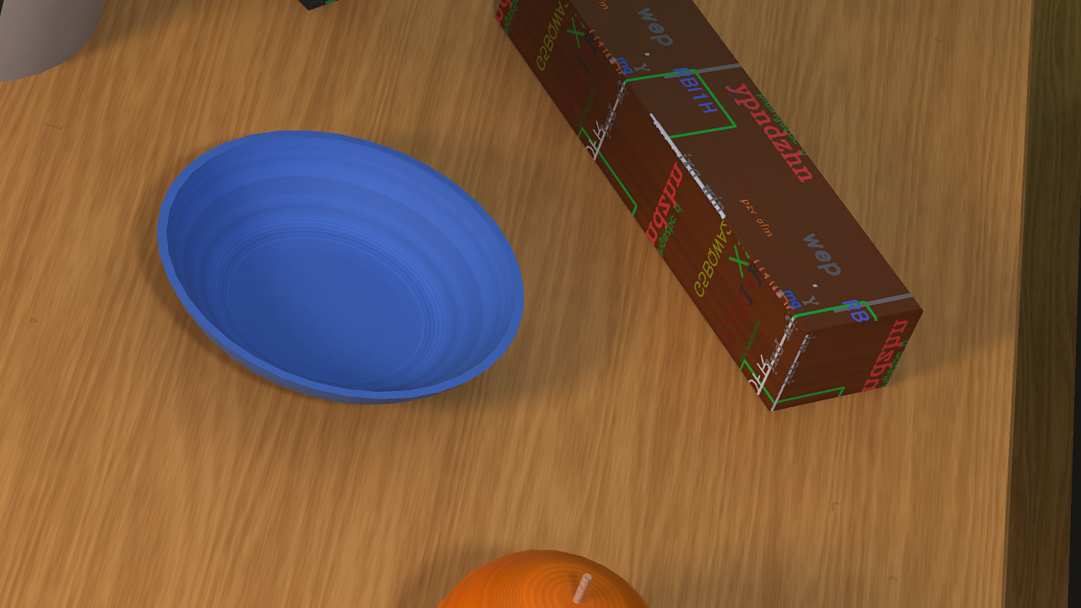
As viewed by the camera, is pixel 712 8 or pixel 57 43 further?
pixel 712 8

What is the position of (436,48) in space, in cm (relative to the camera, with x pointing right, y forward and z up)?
(-3.6, 127.5, 8.9)

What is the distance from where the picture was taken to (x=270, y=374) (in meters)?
1.105

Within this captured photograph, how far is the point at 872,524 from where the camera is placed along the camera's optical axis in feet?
3.829

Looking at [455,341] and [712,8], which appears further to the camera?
[712,8]

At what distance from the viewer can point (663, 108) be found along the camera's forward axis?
1.226 m

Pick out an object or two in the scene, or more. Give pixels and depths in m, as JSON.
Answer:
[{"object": "bowl", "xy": [339, 267], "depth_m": 1.177}]

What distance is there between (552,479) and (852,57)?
0.883 ft

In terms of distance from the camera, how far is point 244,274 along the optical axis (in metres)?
1.162

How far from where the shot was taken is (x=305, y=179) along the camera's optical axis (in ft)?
3.889

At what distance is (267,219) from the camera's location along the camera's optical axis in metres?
1.178

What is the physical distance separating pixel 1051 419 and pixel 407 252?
1159mm

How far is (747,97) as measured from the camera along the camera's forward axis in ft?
4.077

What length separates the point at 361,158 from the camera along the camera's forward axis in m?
1.189

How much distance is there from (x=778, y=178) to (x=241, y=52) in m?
0.188

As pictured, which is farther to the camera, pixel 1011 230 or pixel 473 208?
pixel 1011 230

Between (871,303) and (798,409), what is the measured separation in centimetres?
4.3

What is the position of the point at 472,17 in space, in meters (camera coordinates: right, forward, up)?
(-0.024, 1.293, 0.102)
